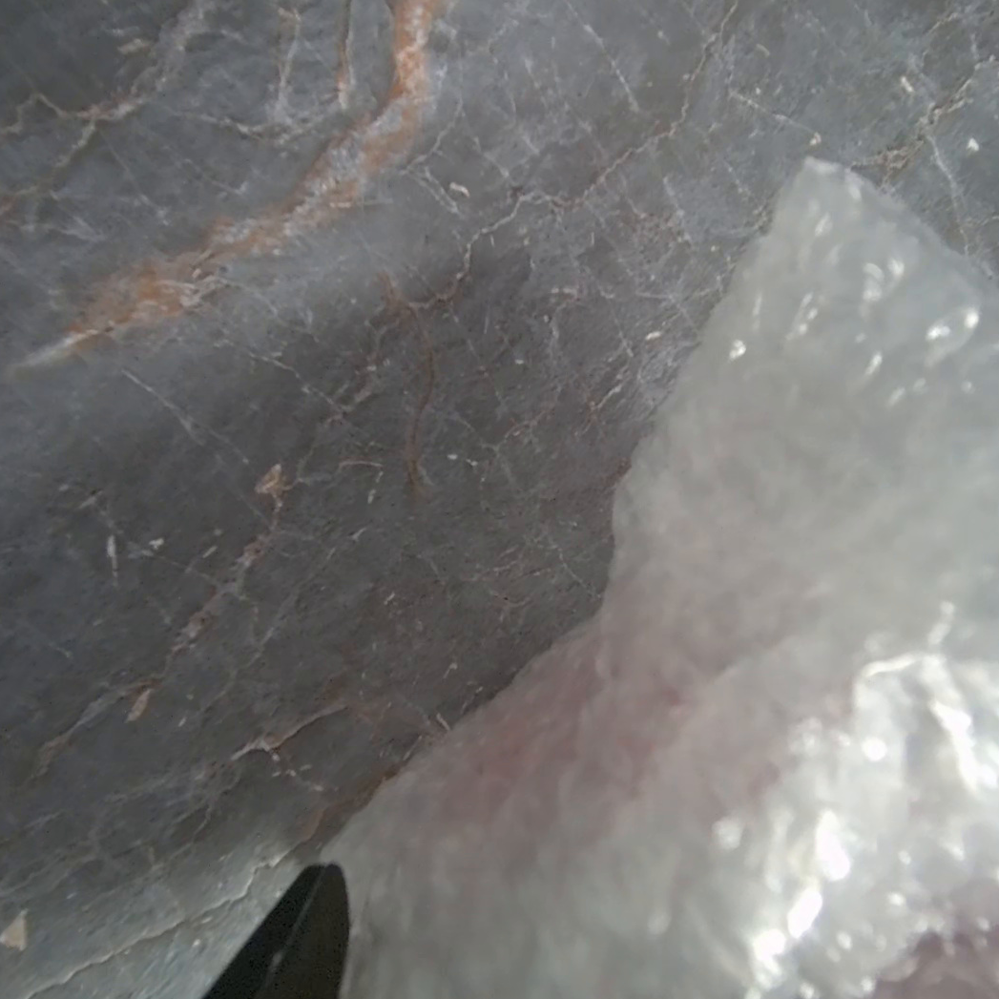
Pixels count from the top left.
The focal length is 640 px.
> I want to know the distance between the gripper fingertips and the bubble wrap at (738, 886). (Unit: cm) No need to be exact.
5cm
